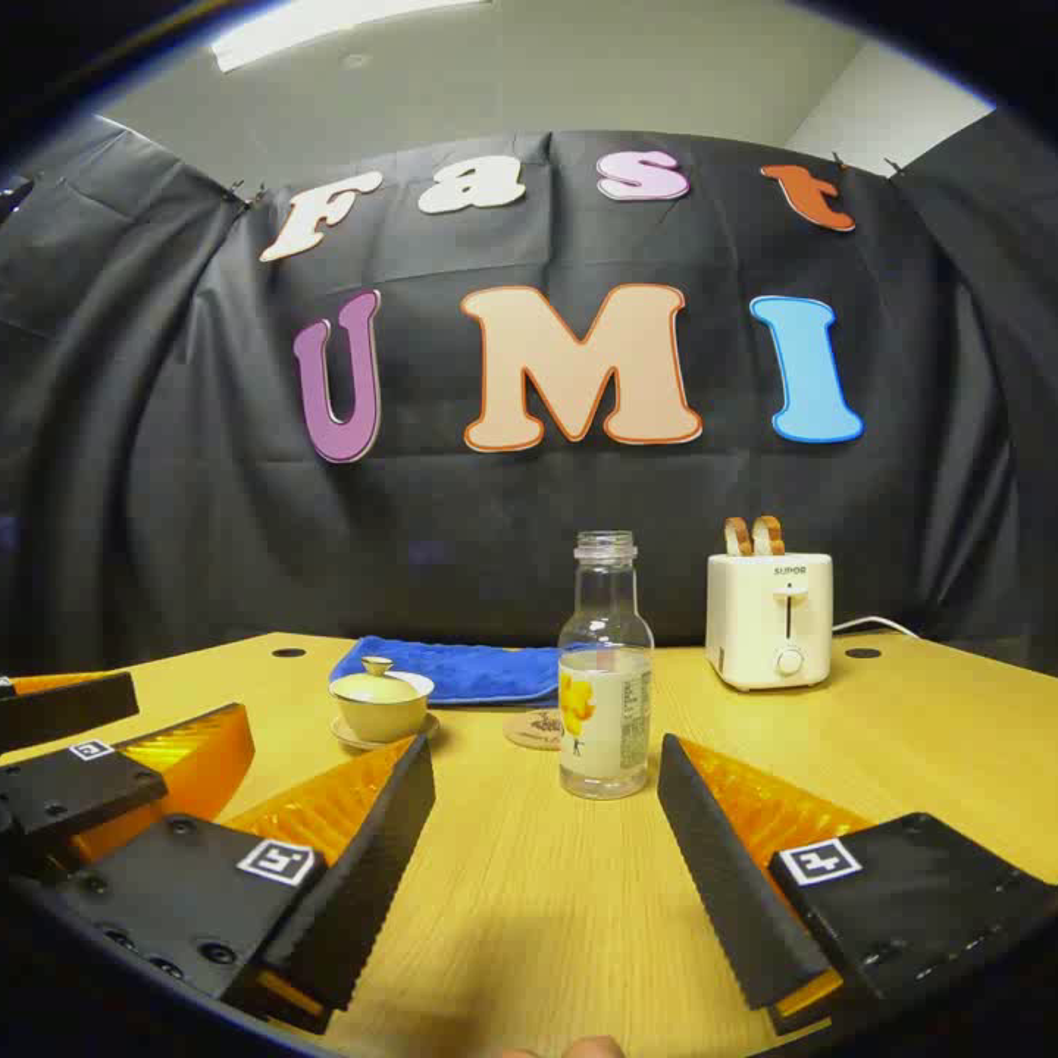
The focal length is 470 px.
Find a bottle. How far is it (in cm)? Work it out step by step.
Pixel: (607, 675)
Edge pixels: (559, 665), (651, 665)
Size in the image = 651 - 559 = 92 px
Real size ≈ 5.8 cm
Distance from the camera = focal length × real size / size in the image = 470 × 5.8 / 92 = 29.6 cm
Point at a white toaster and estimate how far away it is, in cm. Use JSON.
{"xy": [770, 619], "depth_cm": 45.6}
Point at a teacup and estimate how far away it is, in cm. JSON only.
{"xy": [381, 710], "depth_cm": 32.5}
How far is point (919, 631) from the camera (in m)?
0.63
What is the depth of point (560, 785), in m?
0.30
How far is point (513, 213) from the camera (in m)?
0.68
